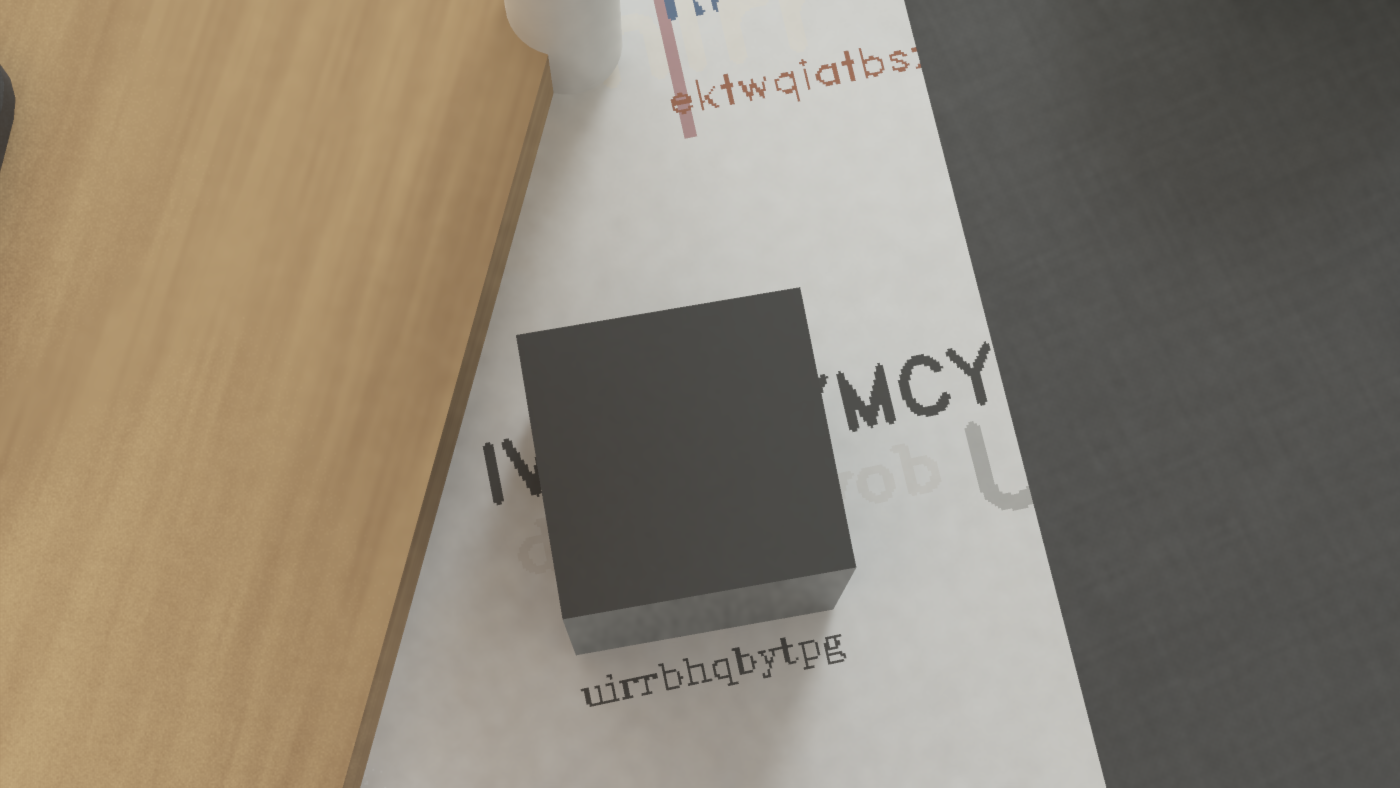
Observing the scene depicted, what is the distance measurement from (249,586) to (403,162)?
62mm

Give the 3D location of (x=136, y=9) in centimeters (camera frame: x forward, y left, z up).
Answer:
(29.0, 8.0, 5.5)

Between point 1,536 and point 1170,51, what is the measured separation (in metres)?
0.182

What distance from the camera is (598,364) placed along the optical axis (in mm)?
255

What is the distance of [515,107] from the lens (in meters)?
0.287

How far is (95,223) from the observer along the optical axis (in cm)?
28.2

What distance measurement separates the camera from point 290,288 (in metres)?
0.280

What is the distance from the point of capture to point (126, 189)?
0.929 feet

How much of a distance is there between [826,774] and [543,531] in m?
0.052

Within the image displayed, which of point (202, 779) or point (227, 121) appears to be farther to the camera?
point (227, 121)

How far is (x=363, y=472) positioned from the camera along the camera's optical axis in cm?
27.4

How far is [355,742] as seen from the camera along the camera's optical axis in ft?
0.871

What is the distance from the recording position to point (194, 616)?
269 millimetres

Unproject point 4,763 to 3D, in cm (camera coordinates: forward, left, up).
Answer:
(26.4, 9.0, -4.8)

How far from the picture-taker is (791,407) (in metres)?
0.254

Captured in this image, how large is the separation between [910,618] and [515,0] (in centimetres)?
10.1

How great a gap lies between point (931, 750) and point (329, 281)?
0.344ft

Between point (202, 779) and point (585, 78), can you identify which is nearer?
point (202, 779)

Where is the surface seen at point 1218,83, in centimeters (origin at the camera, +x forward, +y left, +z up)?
(30.5, -7.8, 4.7)
